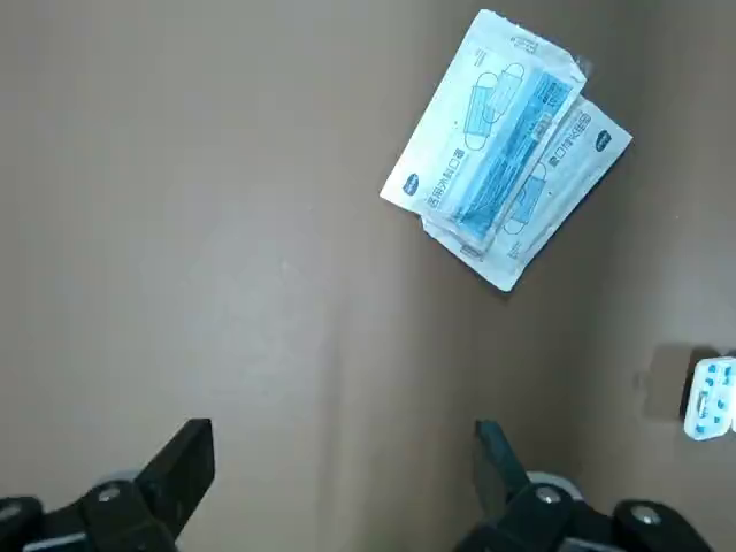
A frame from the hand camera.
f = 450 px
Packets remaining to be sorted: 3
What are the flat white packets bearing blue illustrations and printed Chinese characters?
Packaged disposable face masks.
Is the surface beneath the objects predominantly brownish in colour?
Yes, it is brownish.
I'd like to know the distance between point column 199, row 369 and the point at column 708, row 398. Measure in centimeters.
68.5 cm
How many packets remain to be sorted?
There are 3 packets remaining to be sorted.
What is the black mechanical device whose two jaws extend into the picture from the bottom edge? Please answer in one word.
Gripper
